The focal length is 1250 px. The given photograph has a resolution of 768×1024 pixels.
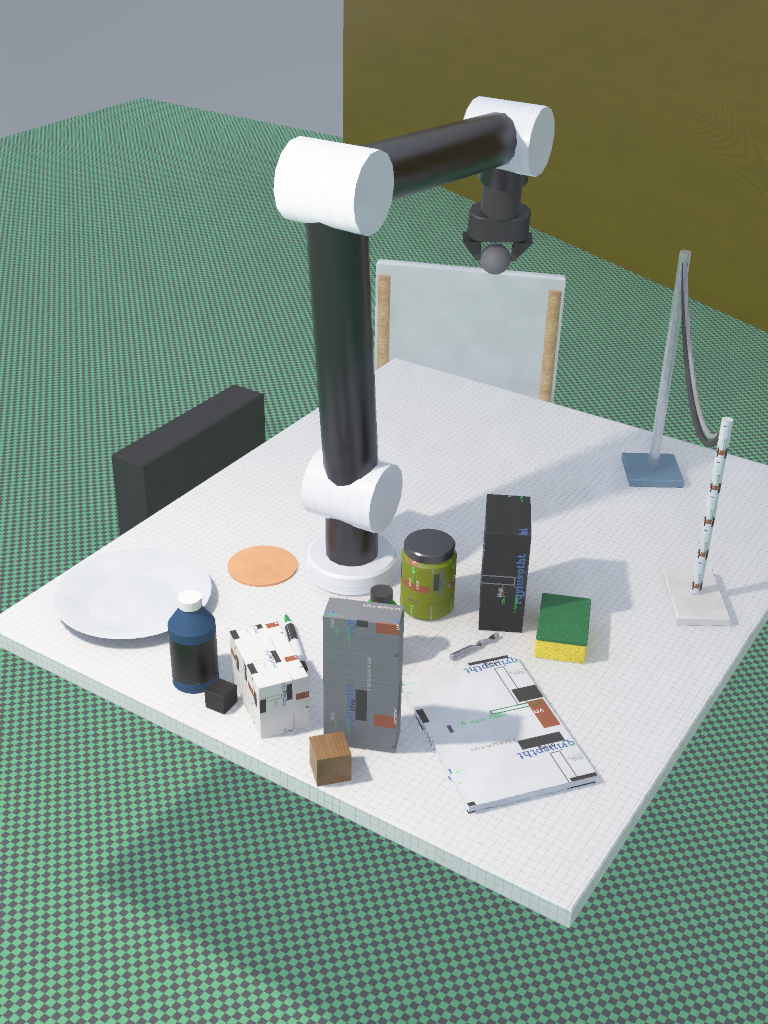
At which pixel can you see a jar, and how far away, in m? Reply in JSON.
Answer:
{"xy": [428, 574], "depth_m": 1.728}

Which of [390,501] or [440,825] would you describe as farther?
[390,501]

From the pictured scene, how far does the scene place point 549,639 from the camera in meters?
1.687

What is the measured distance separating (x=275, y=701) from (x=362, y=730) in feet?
0.370

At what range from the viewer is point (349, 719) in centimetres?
152.6

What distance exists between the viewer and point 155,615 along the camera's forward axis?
1767mm

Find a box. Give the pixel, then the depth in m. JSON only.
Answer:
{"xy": [505, 563], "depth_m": 1.696}

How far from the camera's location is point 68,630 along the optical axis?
1.740 meters

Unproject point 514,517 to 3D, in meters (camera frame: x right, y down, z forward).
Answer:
(0.178, 0.007, 1.707)

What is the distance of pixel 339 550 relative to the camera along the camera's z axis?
1815 mm

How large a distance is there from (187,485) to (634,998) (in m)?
1.596

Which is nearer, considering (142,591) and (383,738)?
(383,738)

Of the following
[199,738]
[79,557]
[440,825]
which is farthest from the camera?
[79,557]

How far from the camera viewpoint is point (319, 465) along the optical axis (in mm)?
1773

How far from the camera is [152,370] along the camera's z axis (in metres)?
4.238

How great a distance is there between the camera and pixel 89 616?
1759 millimetres

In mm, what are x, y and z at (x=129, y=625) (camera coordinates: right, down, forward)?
(-355, 158, 1746)

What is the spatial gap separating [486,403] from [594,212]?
10.164 ft

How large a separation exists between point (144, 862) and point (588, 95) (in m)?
3.755
